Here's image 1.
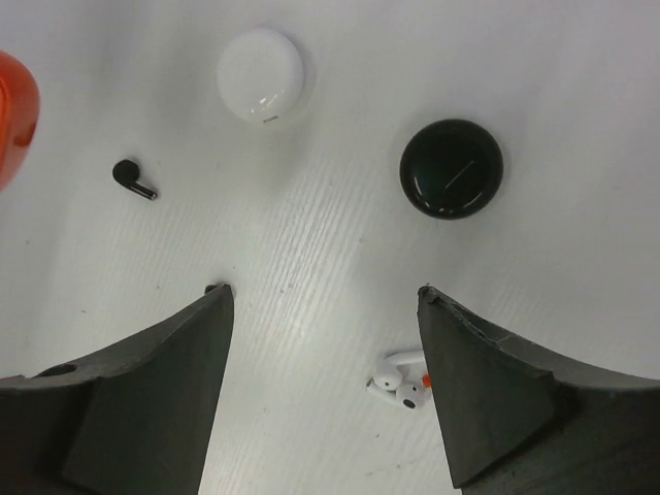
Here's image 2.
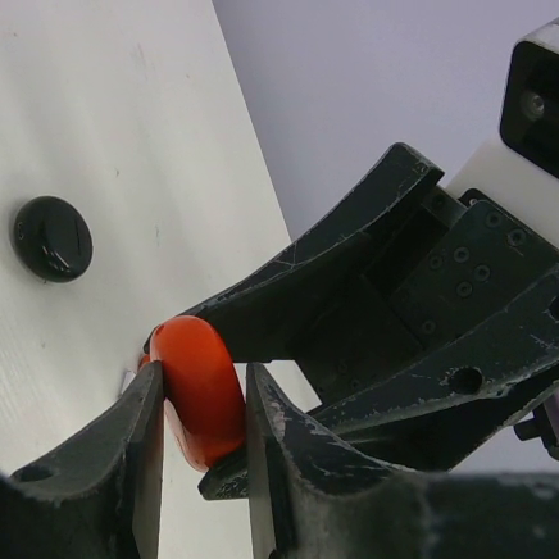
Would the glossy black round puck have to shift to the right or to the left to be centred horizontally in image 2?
Right
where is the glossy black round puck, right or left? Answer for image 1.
Right
